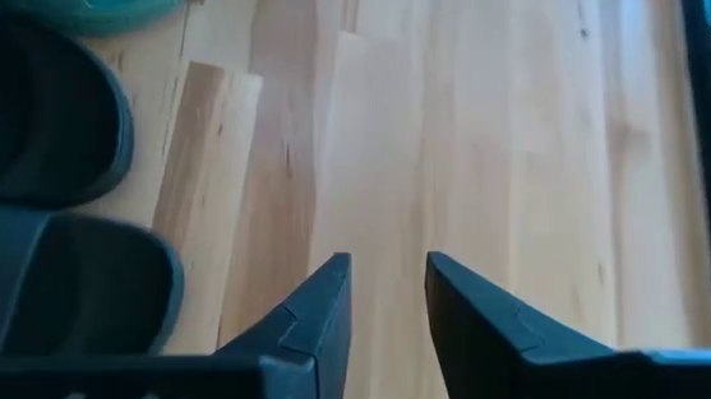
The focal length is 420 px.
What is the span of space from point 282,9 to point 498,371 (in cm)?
26.6

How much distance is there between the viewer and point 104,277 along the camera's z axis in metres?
0.196

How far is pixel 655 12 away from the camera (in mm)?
373

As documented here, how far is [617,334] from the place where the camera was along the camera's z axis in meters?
0.287

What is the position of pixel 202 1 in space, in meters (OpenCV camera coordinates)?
(-0.096, -0.124, 0.257)

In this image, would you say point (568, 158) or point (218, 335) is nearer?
point (218, 335)

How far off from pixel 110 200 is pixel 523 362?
0.225m

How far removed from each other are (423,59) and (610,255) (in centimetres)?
19.8

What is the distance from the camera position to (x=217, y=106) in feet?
0.807

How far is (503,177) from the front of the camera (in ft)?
0.953

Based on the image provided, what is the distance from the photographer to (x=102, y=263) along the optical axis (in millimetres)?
197

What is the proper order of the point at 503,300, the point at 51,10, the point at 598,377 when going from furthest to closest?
1. the point at 51,10
2. the point at 503,300
3. the point at 598,377

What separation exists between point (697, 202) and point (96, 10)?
0.448 meters

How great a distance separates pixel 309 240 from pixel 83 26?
0.571ft

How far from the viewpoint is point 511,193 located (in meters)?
0.289

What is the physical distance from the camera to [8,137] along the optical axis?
0.656ft

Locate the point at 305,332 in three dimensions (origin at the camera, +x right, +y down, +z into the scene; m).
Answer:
(-0.008, 0.021, 0.064)

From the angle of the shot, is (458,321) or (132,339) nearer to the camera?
(458,321)

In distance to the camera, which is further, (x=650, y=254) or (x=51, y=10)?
(x=650, y=254)

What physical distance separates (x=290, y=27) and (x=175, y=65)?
0.253 feet

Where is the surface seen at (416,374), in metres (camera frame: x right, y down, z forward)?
(0.036, 0.103, 0.244)

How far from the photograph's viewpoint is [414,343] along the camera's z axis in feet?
0.813

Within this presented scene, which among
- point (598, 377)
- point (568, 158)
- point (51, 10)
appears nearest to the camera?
point (598, 377)
